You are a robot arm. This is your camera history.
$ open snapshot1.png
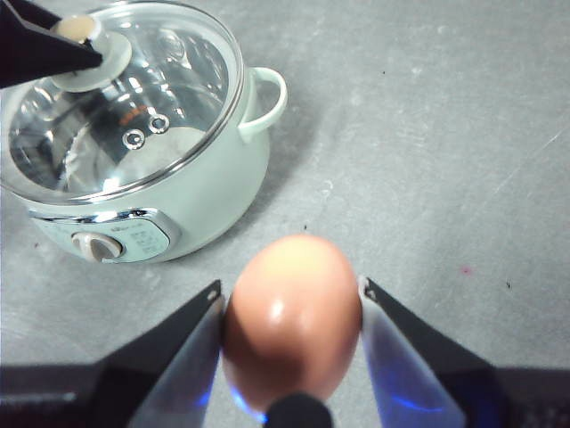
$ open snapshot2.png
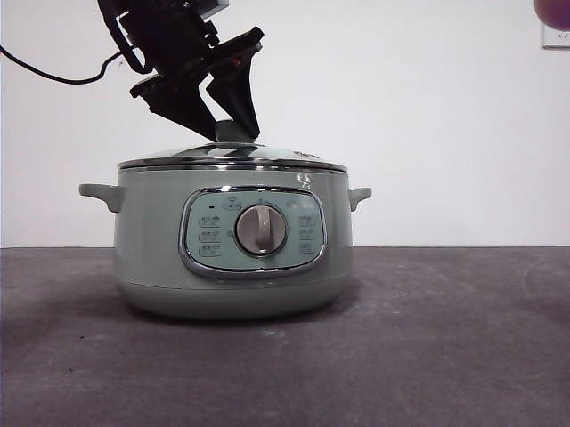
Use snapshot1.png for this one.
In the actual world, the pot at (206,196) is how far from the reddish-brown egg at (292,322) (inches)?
10 inches

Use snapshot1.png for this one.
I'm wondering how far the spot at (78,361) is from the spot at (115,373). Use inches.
15 inches

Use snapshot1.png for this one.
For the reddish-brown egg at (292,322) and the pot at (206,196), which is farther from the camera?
the pot

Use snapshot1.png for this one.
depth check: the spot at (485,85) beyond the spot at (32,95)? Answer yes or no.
yes

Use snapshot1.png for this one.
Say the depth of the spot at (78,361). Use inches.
15 inches

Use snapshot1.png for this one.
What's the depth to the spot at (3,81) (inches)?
11 inches

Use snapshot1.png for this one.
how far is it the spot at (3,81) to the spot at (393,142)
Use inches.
14 inches

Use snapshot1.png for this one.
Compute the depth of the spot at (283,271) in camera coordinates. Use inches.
4 inches

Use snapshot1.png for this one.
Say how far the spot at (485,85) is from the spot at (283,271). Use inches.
19 inches

